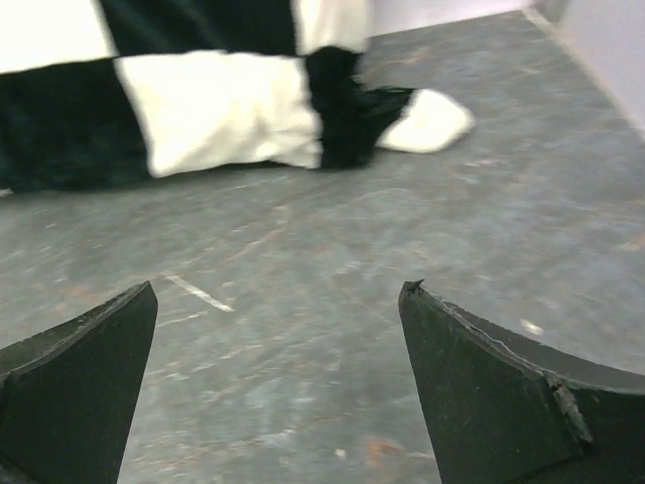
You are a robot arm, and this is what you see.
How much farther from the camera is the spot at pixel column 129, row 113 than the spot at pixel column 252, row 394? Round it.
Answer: 4 centimetres
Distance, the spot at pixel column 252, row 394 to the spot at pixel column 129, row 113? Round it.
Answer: 22 centimetres
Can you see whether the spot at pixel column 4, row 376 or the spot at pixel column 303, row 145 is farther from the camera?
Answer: The spot at pixel column 303, row 145
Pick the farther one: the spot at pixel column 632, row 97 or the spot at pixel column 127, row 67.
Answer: The spot at pixel column 632, row 97
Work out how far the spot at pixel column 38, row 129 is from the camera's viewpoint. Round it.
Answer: 31 centimetres
